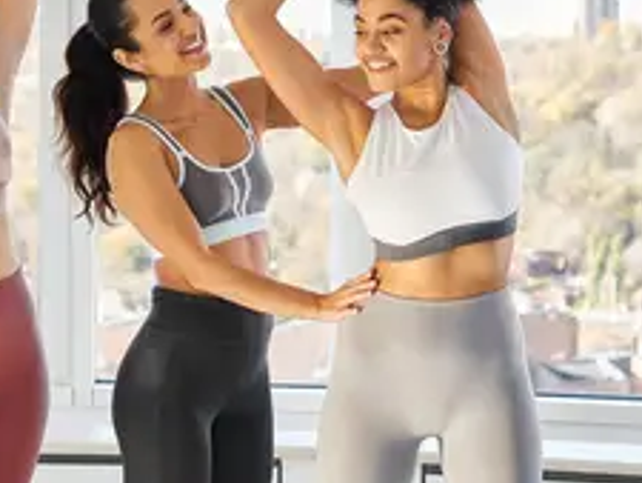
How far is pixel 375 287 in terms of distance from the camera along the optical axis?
3742mm

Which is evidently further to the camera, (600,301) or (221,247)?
(600,301)

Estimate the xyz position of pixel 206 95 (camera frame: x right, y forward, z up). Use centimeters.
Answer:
(-22, 402, 28)

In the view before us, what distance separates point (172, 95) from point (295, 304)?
53 centimetres

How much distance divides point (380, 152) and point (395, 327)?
309 millimetres

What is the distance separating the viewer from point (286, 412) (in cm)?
612

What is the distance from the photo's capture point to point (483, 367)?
371 cm

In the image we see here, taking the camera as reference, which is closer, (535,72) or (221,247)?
(221,247)

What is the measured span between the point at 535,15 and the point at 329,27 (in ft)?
1.96

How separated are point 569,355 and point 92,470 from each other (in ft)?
4.77

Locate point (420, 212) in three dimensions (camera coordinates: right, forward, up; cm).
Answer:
(18, 374, 5)

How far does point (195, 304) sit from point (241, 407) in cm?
21

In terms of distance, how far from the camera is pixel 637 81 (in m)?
6.04

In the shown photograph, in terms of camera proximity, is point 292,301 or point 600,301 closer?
point 292,301

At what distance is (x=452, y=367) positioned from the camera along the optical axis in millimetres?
3701

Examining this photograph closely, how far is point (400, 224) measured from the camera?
3.75m

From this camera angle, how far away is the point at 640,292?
6097mm

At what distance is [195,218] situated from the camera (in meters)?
3.88

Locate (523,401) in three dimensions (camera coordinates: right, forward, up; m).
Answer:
(0.35, 3.73, -0.28)

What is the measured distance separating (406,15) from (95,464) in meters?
2.24

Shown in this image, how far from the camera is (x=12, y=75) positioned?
4315 mm
